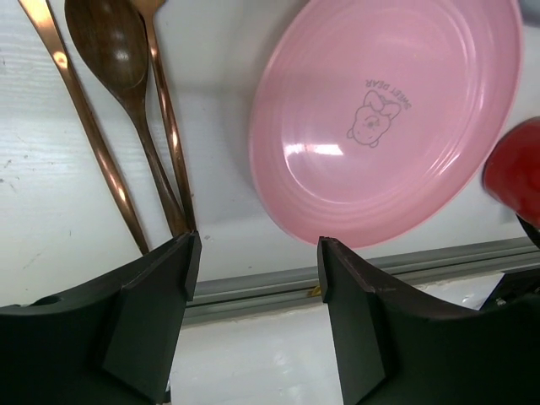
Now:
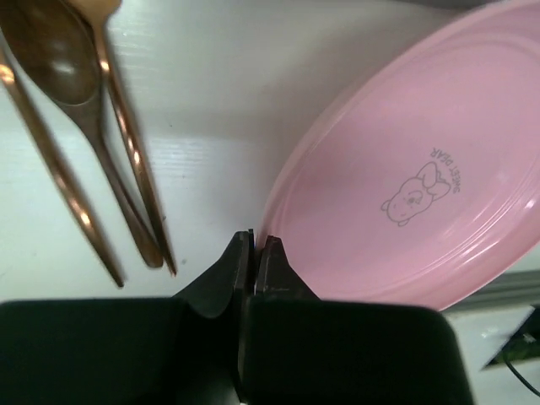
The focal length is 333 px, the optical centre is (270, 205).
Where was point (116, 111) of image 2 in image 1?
[159, 95]
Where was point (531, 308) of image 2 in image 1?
[501, 274]
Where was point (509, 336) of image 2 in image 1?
[483, 300]
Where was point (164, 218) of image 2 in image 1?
[193, 194]
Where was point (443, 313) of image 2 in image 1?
[430, 281]
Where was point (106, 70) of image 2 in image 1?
[154, 56]
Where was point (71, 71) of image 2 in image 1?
[123, 57]
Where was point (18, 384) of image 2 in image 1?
on the gripper
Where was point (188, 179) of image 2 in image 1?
[217, 158]
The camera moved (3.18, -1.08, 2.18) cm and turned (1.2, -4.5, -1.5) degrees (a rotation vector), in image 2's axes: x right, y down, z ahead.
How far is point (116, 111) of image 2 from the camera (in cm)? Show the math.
Match in image 1: (159, 95)
Lens distortion: small
Without the rotation = (159, 95) rotated by (-1.2, 4.5, 1.5) degrees = (191, 103)
Disparity in x = 191 - 116 = 75 px
Pixels from centre = 191 - 270 = -79 px
Depth = (focal length · move right - pixels from centre · move ahead) / disparity = (333 · 3.18 - (-79) · 2.18) / 75 = (1058.94 - (-172.22)) / 75 = 1231.16 / 75 = 16.4 cm
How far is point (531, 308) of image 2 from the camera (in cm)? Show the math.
Match in image 1: (501, 274)
Lens distortion: small
Without the rotation = (501, 274) rotated by (-1.2, 4.5, 1.5) degrees = (541, 293)
Disparity in y = 293 - 308 = -15 px
Pixels from centre = 293 - 205 = 88 px
Depth = (focal length · move down - pixels from centre · move ahead) / disparity = (333 · (-1.08) - 88 · 2.18) / (-15) = (-359.64 - 191.84) / (-15) = -551.48 / (-15) = 36.8 cm
